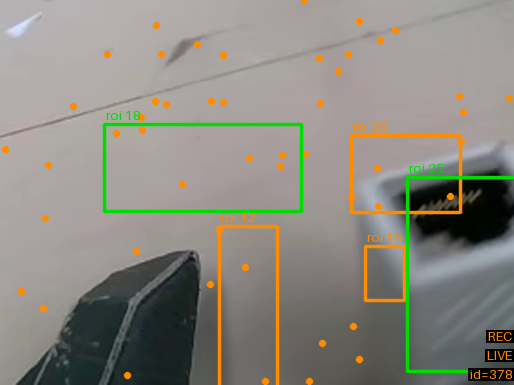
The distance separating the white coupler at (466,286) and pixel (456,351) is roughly 0.9 cm.
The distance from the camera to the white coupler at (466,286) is 7.3 cm.
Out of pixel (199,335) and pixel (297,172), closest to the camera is pixel (199,335).
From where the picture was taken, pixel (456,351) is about 7.8 cm away.
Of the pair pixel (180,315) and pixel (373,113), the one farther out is pixel (373,113).
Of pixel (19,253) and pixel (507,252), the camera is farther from pixel (19,253).
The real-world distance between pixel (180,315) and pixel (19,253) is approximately 4.8 cm.
